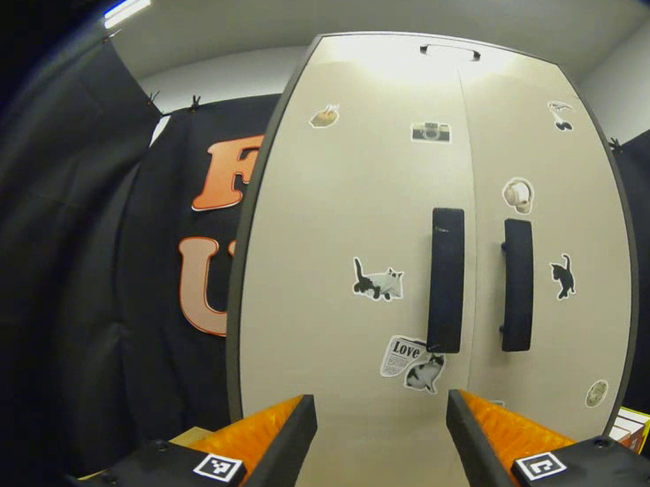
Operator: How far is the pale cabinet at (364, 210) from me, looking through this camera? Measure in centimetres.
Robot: Roughly 32.9 cm.
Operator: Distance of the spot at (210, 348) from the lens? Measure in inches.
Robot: The spot at (210, 348) sits about 32.8 in away.
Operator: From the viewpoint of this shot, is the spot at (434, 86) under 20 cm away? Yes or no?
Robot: no
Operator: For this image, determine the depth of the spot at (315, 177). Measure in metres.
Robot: Roughly 0.356 m.
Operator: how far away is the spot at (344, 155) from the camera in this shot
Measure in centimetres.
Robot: It's about 36.0 cm away.
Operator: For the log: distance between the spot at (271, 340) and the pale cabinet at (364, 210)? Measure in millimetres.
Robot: I'd say 203 mm.
